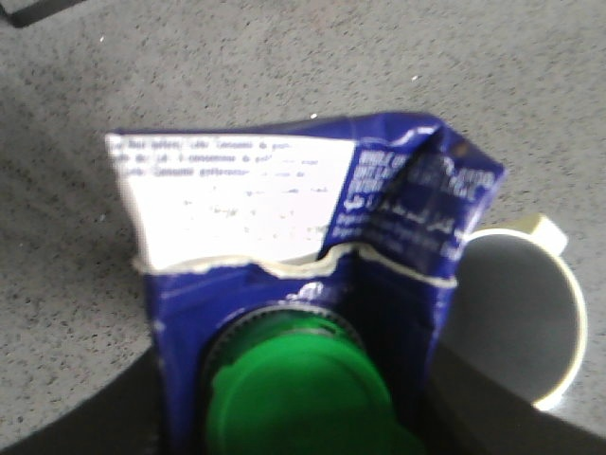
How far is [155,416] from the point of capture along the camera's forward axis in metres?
0.070

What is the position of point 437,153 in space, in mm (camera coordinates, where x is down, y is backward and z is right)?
(-9, -75, 22)

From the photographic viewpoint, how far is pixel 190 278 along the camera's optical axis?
6.8 centimetres

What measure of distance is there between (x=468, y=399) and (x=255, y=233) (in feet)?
0.135

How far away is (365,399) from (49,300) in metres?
0.261

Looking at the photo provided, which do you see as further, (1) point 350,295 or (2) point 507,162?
(2) point 507,162

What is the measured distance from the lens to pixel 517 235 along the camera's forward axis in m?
0.236

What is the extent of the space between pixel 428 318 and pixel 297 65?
0.963 ft

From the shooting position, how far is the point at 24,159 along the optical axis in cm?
29.1

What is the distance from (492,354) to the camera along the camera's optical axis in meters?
0.258

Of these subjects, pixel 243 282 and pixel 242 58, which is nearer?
pixel 243 282

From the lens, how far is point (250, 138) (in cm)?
6.4

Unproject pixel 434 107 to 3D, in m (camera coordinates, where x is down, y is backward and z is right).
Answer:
(-0.074, -0.351, 0.099)

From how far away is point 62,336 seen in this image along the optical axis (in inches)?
10.87

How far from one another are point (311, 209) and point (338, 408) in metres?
0.032

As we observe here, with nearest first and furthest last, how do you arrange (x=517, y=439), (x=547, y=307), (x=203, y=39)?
1. (x=517, y=439)
2. (x=547, y=307)
3. (x=203, y=39)

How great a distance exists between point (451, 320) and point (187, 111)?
8.74 inches

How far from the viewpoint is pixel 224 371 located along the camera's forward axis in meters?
0.071

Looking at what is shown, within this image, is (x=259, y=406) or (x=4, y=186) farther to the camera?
(x=4, y=186)

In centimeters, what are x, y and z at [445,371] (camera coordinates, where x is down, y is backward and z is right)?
(2.8, -7.9, 2.4)

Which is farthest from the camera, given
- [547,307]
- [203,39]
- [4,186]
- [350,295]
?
[203,39]

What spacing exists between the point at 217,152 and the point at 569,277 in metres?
0.233

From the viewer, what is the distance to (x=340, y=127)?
7.1 cm
